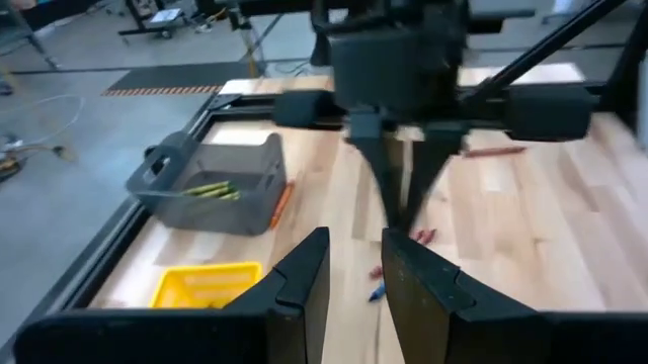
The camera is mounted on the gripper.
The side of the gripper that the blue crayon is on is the right.
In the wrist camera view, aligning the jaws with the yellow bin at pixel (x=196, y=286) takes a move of 158 mm to the left and 179 mm down.
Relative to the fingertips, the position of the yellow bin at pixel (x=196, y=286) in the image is lower.
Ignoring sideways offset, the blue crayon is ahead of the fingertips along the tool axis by 202 mm.
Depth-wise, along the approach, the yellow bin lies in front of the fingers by 211 mm.
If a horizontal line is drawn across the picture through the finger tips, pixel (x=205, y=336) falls below it.
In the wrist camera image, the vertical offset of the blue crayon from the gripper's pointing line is 182 mm down.
